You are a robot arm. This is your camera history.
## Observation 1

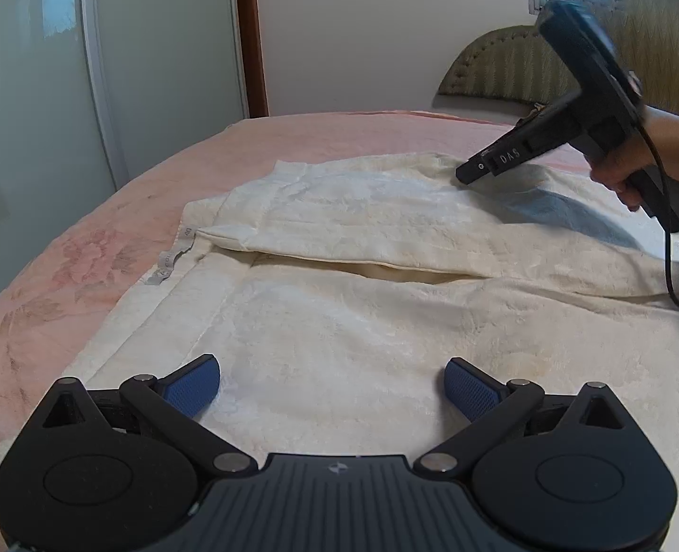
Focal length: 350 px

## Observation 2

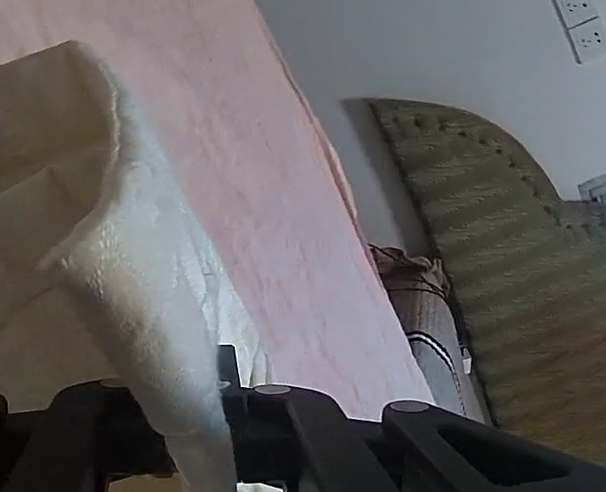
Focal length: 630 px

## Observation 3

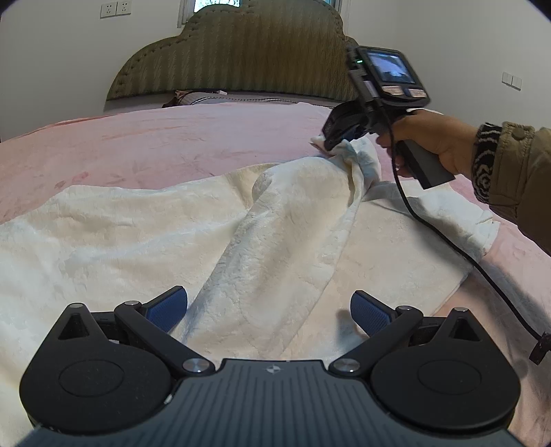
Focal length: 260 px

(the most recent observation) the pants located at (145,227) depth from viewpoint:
19 cm
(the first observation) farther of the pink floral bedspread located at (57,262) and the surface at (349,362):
The pink floral bedspread located at (57,262)
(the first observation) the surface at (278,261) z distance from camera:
22 cm
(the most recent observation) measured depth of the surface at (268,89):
147 cm
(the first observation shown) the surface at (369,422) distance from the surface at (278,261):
12 cm
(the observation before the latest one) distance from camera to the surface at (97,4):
31 cm
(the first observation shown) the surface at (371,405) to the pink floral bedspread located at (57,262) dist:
26 cm
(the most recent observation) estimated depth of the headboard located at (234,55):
123 cm
